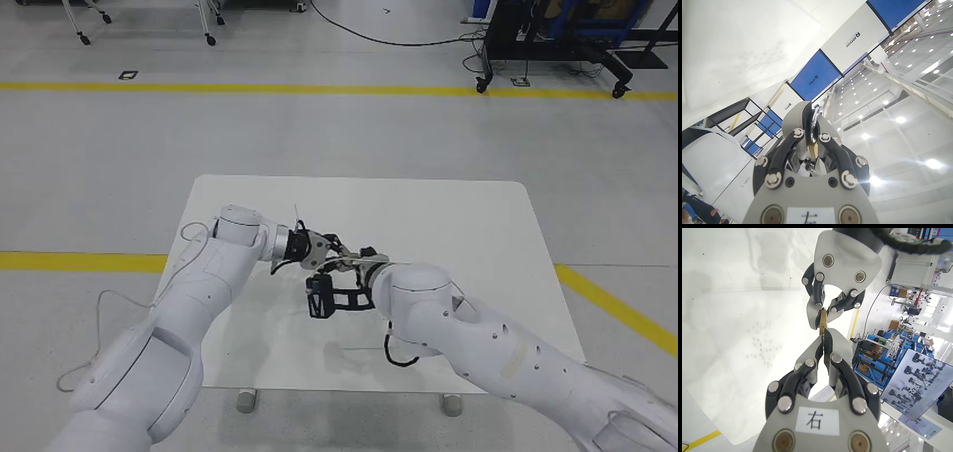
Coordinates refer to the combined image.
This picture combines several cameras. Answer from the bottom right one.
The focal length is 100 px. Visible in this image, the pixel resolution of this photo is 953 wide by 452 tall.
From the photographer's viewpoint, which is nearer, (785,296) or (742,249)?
(742,249)

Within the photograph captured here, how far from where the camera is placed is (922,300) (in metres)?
5.469

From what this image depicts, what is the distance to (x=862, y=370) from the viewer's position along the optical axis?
292.5 centimetres

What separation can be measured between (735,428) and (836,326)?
55.2 cm

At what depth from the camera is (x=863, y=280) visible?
0.106 m

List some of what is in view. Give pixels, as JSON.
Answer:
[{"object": "key", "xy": [823, 348]}]

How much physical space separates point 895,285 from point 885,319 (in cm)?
159.8

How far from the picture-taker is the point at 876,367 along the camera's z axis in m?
2.643

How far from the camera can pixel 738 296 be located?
18.9 cm

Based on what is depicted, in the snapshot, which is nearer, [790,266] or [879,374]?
[790,266]

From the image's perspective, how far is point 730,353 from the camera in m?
0.216

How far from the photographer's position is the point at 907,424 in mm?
2332

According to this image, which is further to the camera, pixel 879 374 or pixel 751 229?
pixel 879 374

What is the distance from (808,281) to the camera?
119 millimetres

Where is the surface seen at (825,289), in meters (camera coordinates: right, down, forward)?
(0.023, -0.151, 0.331)

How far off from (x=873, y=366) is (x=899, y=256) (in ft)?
9.511

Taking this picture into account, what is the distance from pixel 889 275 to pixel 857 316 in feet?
5.650

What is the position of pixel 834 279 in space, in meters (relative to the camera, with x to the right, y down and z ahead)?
(0.018, -0.060, 0.109)
